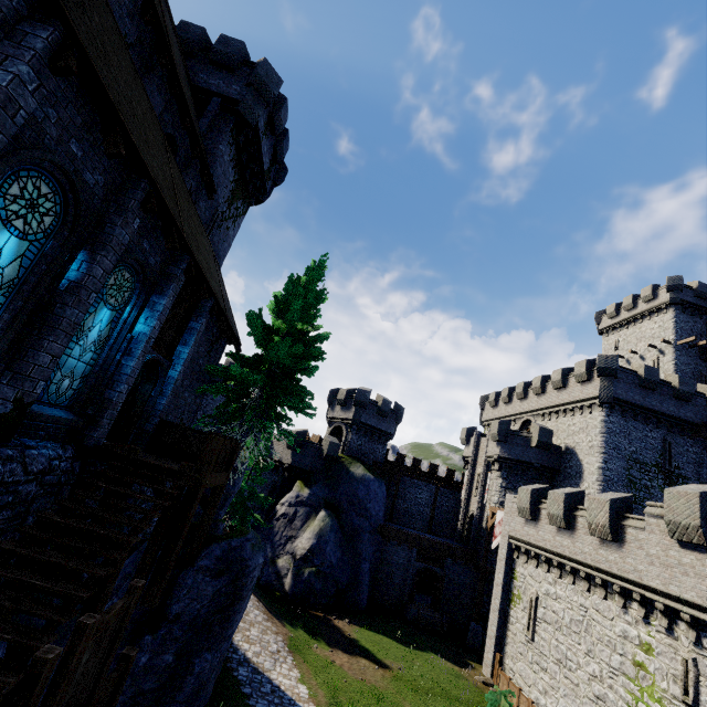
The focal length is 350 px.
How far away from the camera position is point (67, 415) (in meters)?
8.12

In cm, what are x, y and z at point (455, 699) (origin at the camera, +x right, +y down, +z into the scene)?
(521, 1766, 1803)

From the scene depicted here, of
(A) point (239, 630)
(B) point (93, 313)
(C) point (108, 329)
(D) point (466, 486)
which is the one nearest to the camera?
(B) point (93, 313)

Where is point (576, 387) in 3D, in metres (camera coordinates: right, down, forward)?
(19.58, 2.96, 31.09)

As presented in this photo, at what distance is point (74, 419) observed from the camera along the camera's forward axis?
832 centimetres

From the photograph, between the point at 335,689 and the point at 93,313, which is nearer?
the point at 93,313

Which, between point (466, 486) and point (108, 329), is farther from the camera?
point (466, 486)

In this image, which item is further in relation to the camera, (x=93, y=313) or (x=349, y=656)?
(x=349, y=656)

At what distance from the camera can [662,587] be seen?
44.9 feet

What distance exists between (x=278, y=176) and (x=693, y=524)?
28.6 meters

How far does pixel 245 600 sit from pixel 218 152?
20.0m

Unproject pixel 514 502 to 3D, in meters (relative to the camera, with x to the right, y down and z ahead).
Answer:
(11.01, 10.18, 24.22)

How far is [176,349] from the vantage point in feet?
42.0

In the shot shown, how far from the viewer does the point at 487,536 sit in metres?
28.0

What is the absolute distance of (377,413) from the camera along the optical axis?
120ft

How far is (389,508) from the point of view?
37438 millimetres

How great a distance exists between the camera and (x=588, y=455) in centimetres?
2786

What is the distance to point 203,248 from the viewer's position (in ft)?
44.8

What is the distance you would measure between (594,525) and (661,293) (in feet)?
119

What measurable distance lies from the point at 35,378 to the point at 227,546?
8096 mm

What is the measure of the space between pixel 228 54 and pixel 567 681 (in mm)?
35630

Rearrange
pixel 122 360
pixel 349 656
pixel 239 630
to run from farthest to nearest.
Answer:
pixel 349 656 → pixel 239 630 → pixel 122 360

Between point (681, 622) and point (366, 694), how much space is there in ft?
44.3
